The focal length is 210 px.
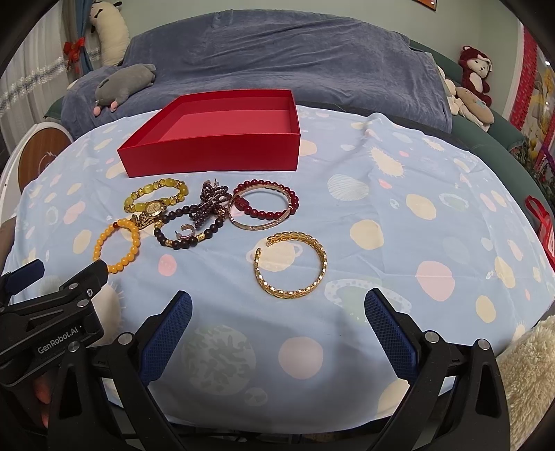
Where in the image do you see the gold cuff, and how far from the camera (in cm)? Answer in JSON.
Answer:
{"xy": [291, 264], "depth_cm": 17.1}

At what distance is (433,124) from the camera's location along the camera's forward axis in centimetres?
82.7

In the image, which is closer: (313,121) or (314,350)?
(314,350)

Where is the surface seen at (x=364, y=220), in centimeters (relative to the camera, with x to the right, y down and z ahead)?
(8.4, -1.3, 20.1)

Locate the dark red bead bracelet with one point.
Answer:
[267, 203]

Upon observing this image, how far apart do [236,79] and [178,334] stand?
1.079 meters

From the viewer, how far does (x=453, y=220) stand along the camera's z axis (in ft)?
0.695

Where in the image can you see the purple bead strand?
(208,205)

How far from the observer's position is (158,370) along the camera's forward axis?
6.2cm

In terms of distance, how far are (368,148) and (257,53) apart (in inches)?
44.91

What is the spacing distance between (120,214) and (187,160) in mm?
105

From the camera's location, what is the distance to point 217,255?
0.571 feet

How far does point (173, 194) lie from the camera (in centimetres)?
22.4

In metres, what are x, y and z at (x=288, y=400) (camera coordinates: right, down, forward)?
(0.006, 0.104, 0.105)

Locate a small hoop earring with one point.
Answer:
(187, 231)

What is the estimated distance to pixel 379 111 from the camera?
81.4cm

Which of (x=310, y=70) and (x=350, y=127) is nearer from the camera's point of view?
(x=350, y=127)

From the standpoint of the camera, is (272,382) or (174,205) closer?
(272,382)

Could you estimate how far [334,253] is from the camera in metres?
0.179

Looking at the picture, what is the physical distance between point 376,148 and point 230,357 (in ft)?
1.095

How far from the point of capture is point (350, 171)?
0.252 meters
